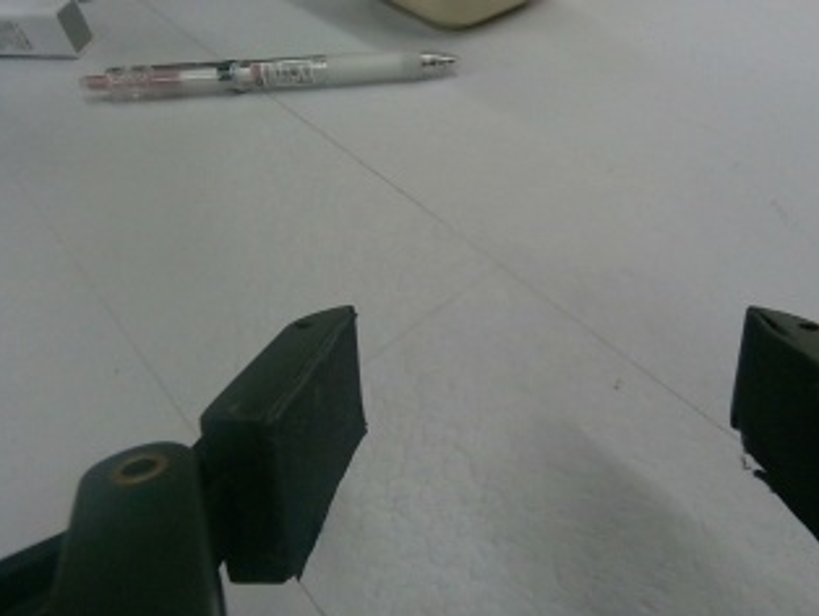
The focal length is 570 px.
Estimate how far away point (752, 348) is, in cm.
9.1
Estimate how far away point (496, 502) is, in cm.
12.8
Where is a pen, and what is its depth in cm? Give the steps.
Pixel: (264, 71)
Opposite edges: (82, 85), (454, 66)
Size in pixels = sqrt((454 - 82)**2 + (85 - 66)**2) = 372 px
True size ~ 15.0 cm
Depth = focal length * true size / size in pixels = 570 * 15.0 / 372 = 23.0 cm
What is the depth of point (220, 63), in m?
0.23
